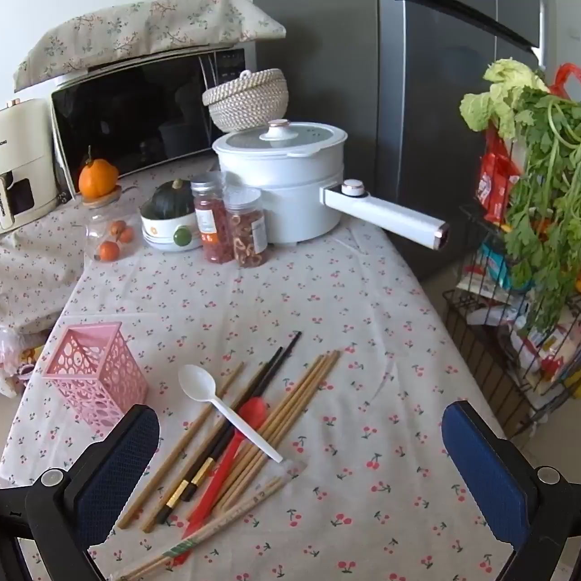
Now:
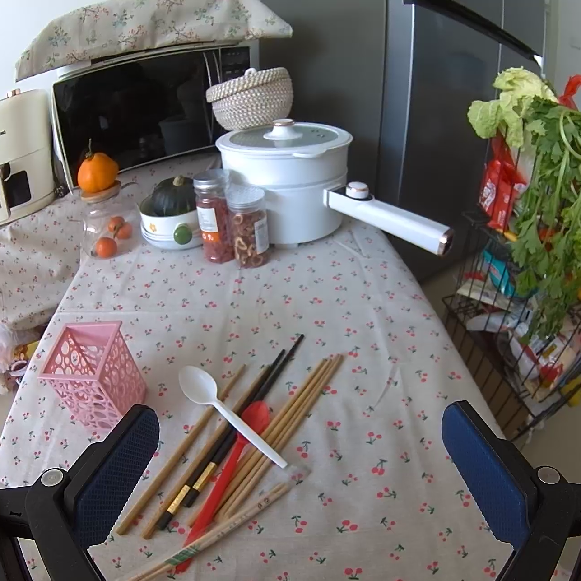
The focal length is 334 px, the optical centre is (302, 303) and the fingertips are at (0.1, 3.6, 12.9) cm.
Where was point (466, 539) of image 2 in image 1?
[461, 534]
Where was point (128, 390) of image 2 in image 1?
[129, 388]
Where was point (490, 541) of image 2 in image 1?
[485, 536]
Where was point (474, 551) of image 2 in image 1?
[469, 546]
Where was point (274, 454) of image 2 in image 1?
[270, 449]
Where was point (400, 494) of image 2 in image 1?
[394, 488]
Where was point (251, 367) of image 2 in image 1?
[249, 364]
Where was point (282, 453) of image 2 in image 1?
[278, 448]
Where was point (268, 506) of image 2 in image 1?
[264, 500]
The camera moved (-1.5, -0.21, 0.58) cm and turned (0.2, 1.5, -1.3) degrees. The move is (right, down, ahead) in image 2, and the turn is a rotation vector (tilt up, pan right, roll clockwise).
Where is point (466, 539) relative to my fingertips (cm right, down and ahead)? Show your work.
In image 1: (461, 534)
Lens distortion: too large to triangulate
Depth by eye: about 21.0 cm
Right of the camera: about 14.3 cm
Down from the camera: about 20.6 cm
Offset = (right, down, depth) - fingertips = (14.3, 20.6, 21.0) - (0.1, 3.6, 12.9) = (14.2, 17.0, 8.1) cm
Would the fingertips close on that exact spot? no
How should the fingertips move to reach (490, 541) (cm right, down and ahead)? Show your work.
In image 1: (485, 536)
Lens distortion: too large to triangulate
Depth by eye: about 20.3 cm
Right of the camera: about 16.6 cm
Down from the camera: about 21.1 cm
Offset = (right, down, depth) - fingertips = (16.6, 21.1, 20.3) - (0.1, 3.6, 12.9) = (16.5, 17.5, 7.4) cm
Would the fingertips close on that exact spot? no
